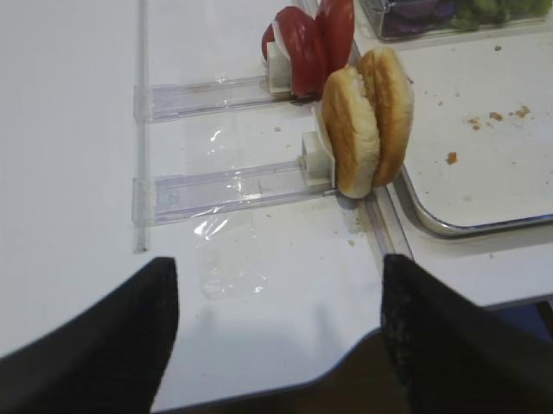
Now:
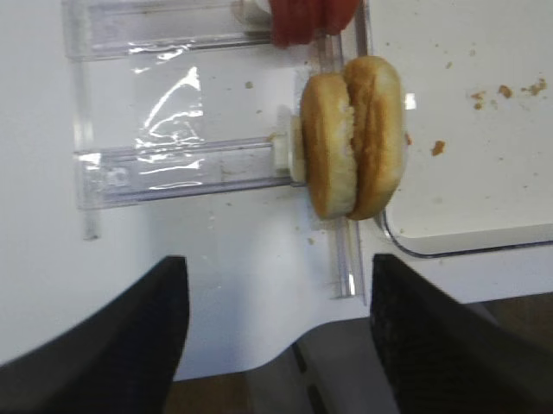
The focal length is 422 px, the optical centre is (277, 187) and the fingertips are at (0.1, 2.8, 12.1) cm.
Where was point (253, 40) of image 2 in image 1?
[278, 102]
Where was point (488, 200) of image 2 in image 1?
[516, 196]
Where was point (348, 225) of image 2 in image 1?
[386, 227]
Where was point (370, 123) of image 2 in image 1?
[377, 80]
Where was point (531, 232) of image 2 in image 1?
out of view
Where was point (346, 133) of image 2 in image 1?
[359, 87]
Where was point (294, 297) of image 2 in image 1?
[342, 299]
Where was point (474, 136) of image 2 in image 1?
[481, 148]
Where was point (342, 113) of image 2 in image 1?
[353, 75]
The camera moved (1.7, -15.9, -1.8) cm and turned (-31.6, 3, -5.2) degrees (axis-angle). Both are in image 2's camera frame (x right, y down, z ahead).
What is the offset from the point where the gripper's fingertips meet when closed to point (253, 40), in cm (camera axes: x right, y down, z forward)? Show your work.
Same point in image 1: (278, 102)
Lens distortion: small
Without the rotation = (278, 102) rotated by (31.6, -3, 5.2) degrees = (275, -207)
Disparity in y = -207 - 40 = -247 px
Pixels from centre = -207 - 187 = -394 px
Depth = (focal length × move down - pixels from centre × move ahead) / disparity = (422 × (-15.9) - (-394) × (-1.8)) / (-247) = (-6709.8 - 709.2) / (-247) = -7419 / (-247) = 30.0 cm
Right of the camera = (x - centre x) × depth / focal length = (253 - 277) × 30.0 / 422 = -1.7 cm
Down from the camera = (y - centre y) × depth / focal length = (40 - 187) × 30.0 / 422 = -10.5 cm
From the fingertips = (right, down, depth) - fingertips = (-1.7, -10.5, 30.0) - (0.1, 2.8, 12.1) = (-1.8, -13.3, 17.9) cm
Between the fingers? no
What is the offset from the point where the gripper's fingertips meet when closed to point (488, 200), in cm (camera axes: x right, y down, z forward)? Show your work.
Same point in image 1: (516, 196)
Lens distortion: small
Without the rotation = (516, 196) rotated by (31.6, -3, 5.2) degrees = (527, -31)
Disparity in y = -31 - 200 = -231 px
Pixels from centre = -31 - 187 = -218 px
Depth = (focal length × move down - pixels from centre × move ahead) / disparity = (422 × (-15.9) - (-218) × (-1.8)) / (-231) = (-6709.8 - 392.4) / (-231) = -7102.2 / (-231) = 30.7 cm
Right of the camera ≈ 15.2 cm
Down from the camera ≈ 0.9 cm
From the fingertips = (right, down, depth) - fingertips = (15.2, 0.9, 30.7) - (0.1, 2.8, 12.1) = (15.1, -1.9, 18.6) cm
Between the fingers? no
